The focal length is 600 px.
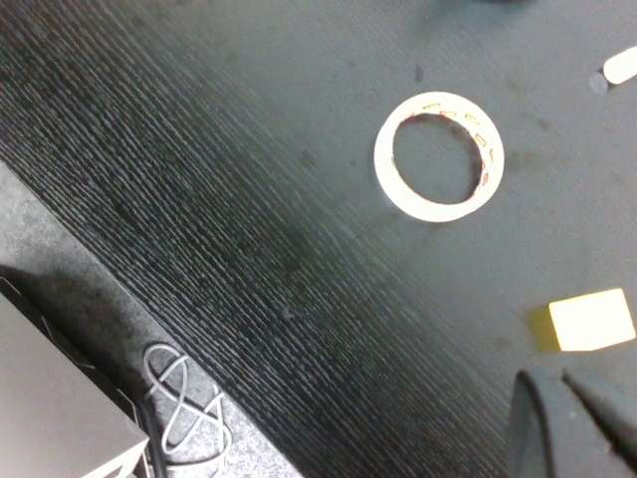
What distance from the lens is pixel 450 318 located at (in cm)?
44.9

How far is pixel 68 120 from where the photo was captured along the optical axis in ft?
1.370

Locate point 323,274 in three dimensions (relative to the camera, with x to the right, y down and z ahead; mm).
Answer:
(10, 21, 435)

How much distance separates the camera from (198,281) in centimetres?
41.5

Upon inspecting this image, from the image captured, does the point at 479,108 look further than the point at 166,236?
Yes

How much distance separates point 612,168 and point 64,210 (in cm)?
42.7

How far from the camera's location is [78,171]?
412 millimetres

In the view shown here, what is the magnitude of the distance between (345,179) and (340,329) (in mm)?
112

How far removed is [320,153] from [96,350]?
2.710ft

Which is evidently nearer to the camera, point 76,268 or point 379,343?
point 379,343

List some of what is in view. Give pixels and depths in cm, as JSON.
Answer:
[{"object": "pale yellow block", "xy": [591, 320], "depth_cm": 43.4}]

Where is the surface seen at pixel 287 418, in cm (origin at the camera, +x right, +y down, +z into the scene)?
(-1.6, 11.8, 41.0)

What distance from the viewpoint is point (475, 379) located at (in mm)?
445

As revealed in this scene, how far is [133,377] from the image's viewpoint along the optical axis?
44.41 inches

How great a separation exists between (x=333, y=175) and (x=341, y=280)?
7.9cm

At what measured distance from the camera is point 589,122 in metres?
0.505

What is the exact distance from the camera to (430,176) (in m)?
0.467
